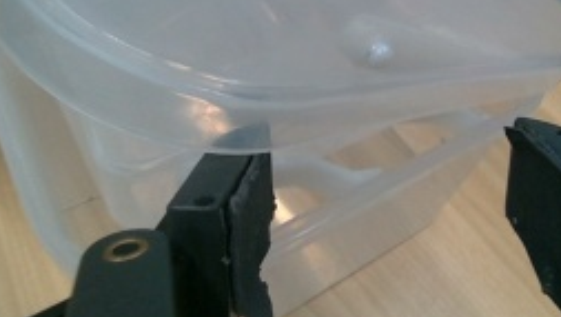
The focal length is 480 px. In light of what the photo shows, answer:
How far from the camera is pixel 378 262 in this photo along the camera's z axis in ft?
0.78

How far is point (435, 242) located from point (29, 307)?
0.18 metres

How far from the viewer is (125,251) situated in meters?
0.07

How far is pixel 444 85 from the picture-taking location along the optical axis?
0.420 feet

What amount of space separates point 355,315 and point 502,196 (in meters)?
0.12

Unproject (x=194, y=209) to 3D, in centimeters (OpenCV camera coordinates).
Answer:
(-1.2, 0.7, 7.2)

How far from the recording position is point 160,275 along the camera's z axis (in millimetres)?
64

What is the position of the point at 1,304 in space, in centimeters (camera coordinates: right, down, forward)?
(-10.8, 5.7, 21.2)

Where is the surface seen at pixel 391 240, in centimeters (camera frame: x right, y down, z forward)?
(5.4, 3.9, 22.9)

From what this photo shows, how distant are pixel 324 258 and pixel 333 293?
0.115 feet

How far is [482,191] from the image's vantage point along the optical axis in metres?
0.27

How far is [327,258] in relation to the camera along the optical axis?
20.0 centimetres

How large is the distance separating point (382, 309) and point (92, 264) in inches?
7.11

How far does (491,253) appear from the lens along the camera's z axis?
245 mm

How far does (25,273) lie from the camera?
22.0 cm

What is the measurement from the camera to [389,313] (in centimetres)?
22.3
